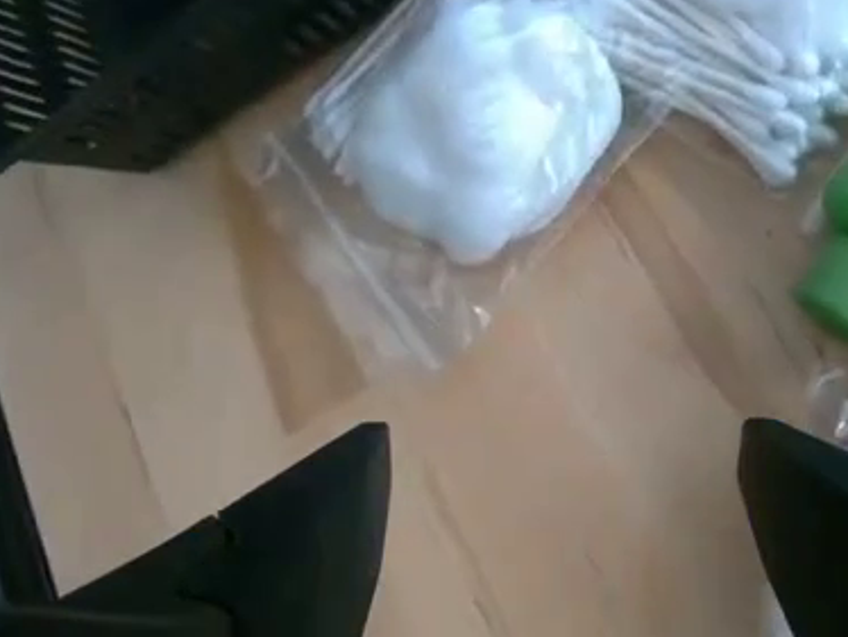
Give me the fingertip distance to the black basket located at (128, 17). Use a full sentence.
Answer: Distance from the claw tips to the black basket is estimated at 251 mm.
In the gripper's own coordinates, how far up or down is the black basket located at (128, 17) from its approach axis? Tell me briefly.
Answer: Move 66 mm up.
